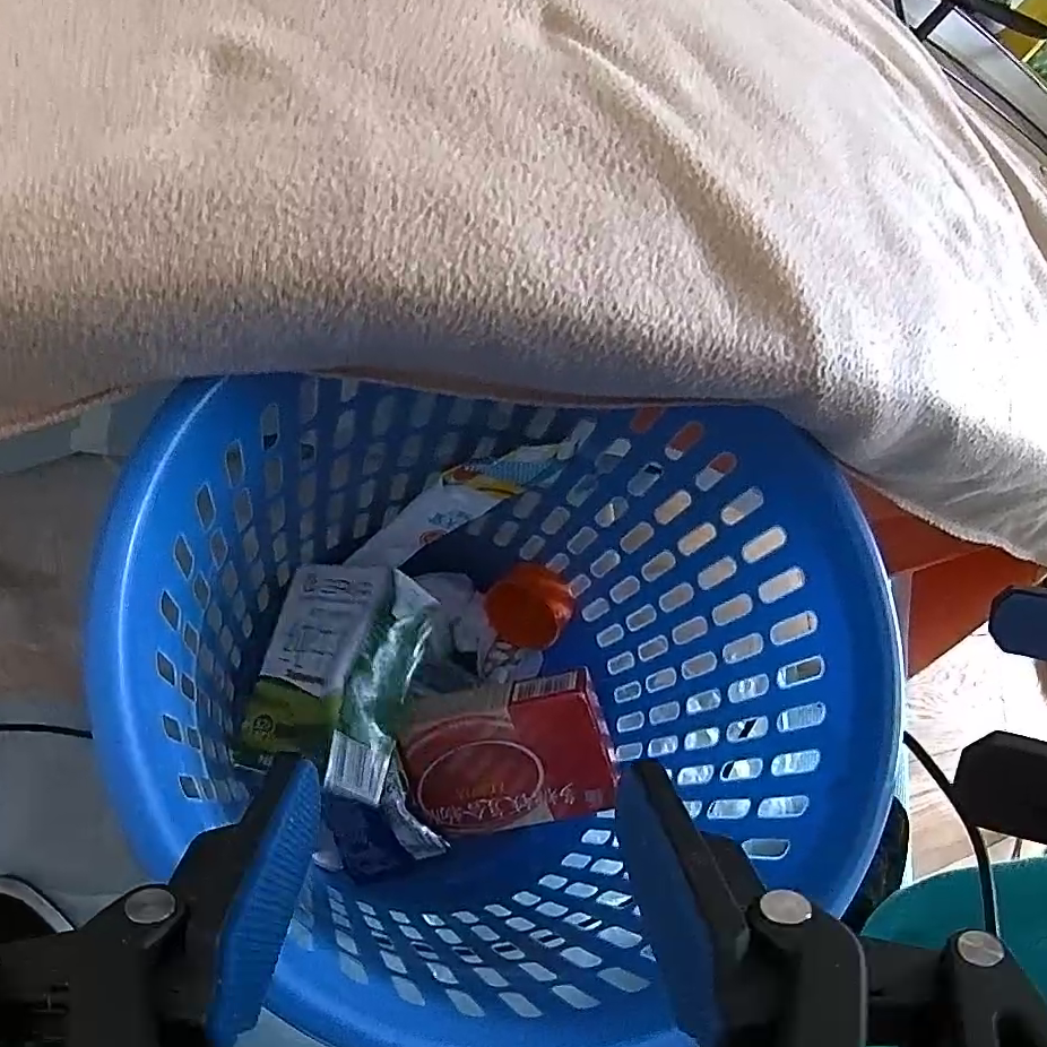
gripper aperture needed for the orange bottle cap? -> The orange bottle cap measures 2.2 inches across.
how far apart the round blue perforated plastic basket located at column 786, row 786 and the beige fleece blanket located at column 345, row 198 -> The real-world distance between the round blue perforated plastic basket and the beige fleece blanket is approximately 9.3 inches.
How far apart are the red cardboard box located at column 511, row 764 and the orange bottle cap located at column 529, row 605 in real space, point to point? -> The Euclidean distance from the red cardboard box to the orange bottle cap measures 3.8 inches.
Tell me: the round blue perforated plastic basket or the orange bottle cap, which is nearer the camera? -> Depth-wise, of the round blue perforated plastic basket and the orange bottle cap, the nearer is the round blue perforated plastic basket.
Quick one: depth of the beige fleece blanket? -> The camera sees the beige fleece blanket at a depth of 5.0 inches.
